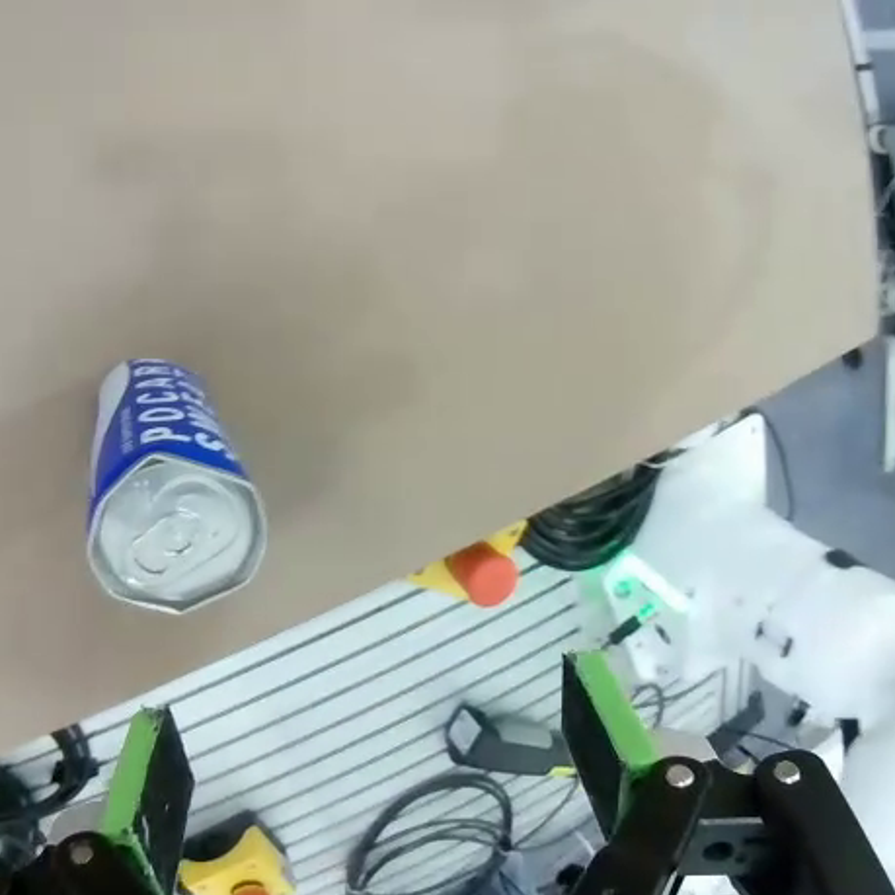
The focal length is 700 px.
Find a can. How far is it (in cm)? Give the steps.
Location: (176, 515)
Opposite edges: (92, 486), (252, 486)
Size in the image = 252 − 92 = 160 px
Real size ≈ 4.8 cm
Depth = focal length × real size / size in the image = 700 × 4.8 / 160 = 21.0 cm
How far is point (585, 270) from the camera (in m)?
0.36
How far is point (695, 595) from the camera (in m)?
0.53
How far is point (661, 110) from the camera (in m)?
0.34
